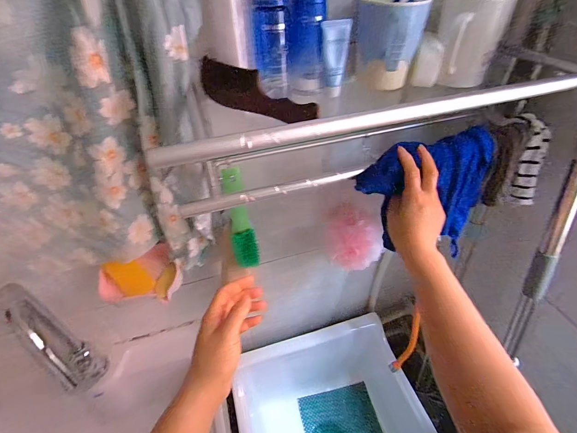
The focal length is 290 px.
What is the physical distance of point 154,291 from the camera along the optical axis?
1.700 ft

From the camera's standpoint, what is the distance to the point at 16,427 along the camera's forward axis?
671 millimetres

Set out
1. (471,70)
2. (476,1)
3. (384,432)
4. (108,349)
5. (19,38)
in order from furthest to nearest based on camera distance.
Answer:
(384,432) > (108,349) > (471,70) > (476,1) > (19,38)

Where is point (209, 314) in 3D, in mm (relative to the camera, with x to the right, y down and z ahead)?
(-92, 114, 344)

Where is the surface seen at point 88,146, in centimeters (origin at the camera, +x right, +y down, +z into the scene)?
(-25.1, -8.7, 36.8)

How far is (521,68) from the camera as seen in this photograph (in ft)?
1.48

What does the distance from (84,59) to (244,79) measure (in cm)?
17.1

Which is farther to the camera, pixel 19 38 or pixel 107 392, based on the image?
pixel 107 392

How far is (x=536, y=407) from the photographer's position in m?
0.29

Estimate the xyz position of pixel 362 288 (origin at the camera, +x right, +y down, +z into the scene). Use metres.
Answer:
(0.240, 0.234, 0.956)

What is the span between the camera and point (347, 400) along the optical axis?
1.02m

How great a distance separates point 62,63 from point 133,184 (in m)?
0.17

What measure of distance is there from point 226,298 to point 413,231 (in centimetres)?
25.5

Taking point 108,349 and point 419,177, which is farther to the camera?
point 108,349

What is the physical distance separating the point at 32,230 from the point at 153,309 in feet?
1.21

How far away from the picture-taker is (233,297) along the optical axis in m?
0.36

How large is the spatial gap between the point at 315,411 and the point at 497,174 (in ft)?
3.11

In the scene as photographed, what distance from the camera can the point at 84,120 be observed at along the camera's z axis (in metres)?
0.35

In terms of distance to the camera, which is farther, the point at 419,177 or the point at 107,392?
the point at 107,392

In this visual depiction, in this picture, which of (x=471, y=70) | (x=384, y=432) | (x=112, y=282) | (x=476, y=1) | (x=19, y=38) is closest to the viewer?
(x=19, y=38)

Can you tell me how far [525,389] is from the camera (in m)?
0.30

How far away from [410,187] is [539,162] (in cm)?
25.1

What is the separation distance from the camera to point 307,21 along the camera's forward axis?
14.14 inches
